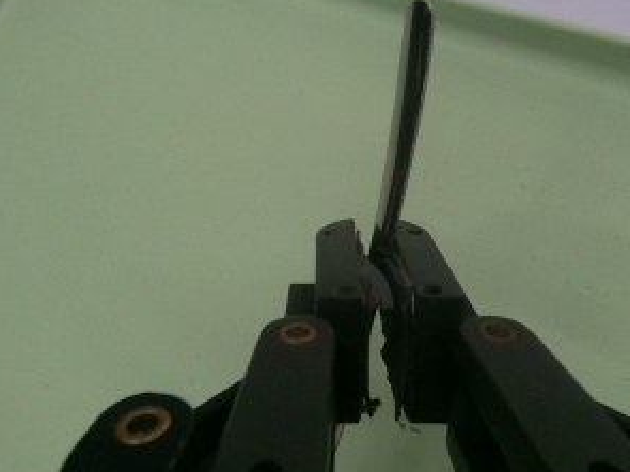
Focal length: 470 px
Locate the tray and estimate the distance from the camera (cm). If something is missing from the image, reply N/A.
(95, 191), 21.2 centimetres
Could you work out the distance between pixel (528, 88) and pixel (449, 300)? Answer in a sentence.
The distance is about 10.7 centimetres.
From the camera's point of view, which is nearer: pixel (116, 417) or pixel (60, 349)? Tell me briefly.
Should be pixel (116, 417).
